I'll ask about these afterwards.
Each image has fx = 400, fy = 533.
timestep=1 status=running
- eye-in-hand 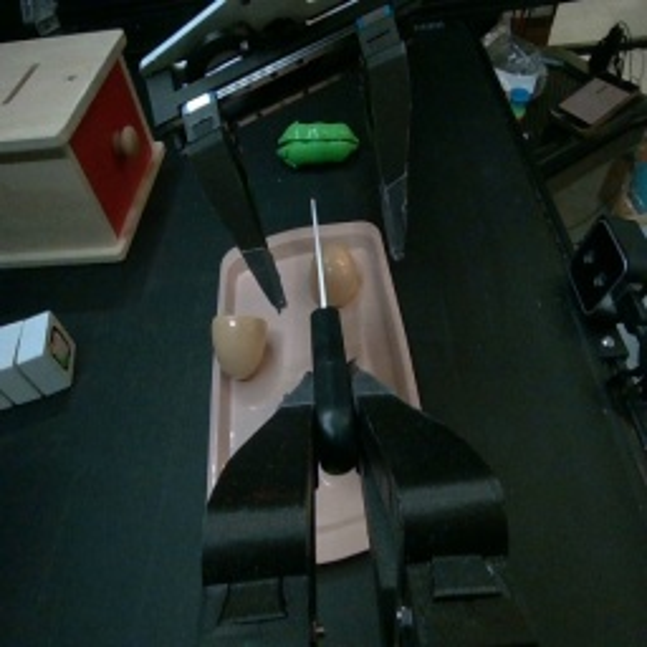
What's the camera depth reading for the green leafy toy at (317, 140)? The camera is 16.1 inches from the green leafy toy at (317, 140).
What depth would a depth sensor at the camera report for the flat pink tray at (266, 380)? About 12.0 inches.
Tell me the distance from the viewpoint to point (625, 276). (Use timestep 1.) Around 9.8 inches.
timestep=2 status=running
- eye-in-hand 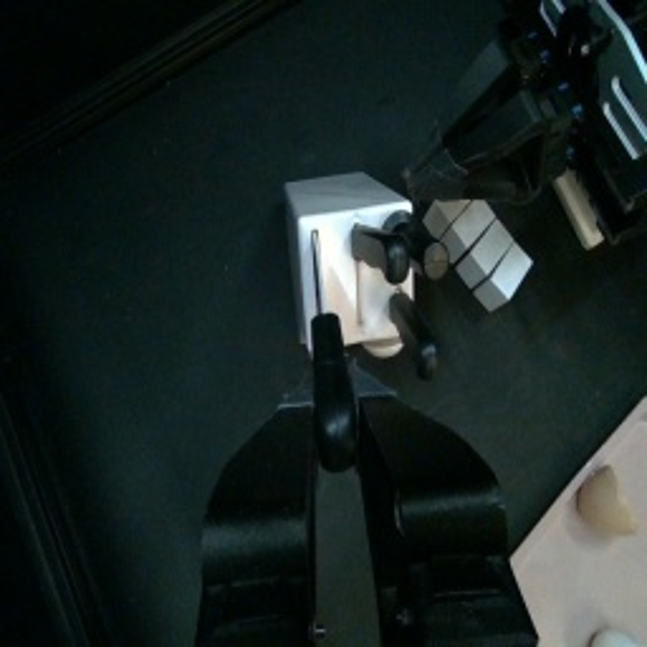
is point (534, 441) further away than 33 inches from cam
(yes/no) no
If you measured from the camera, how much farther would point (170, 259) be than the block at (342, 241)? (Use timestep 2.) 4.1 inches, approximately.
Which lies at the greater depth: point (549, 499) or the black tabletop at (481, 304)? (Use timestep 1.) The black tabletop at (481, 304) is further away.
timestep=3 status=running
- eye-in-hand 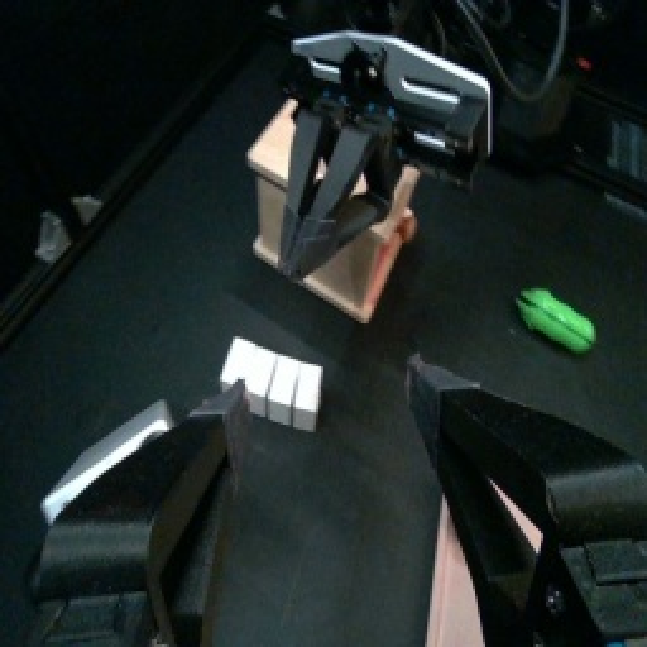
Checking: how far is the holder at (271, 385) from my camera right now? 14.3 inches from the camera.
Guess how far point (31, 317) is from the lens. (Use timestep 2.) Roughly 13.9 inches from the viewpoint.
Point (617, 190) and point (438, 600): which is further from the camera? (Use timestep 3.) Point (617, 190) is further away.
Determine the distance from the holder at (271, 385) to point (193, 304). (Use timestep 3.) About 5.1 inches, straight-line.
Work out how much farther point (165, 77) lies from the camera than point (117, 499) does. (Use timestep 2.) About 2.1 inches.
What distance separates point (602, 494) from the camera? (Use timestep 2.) About 12.3 inches.
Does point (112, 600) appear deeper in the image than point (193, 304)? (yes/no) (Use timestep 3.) no
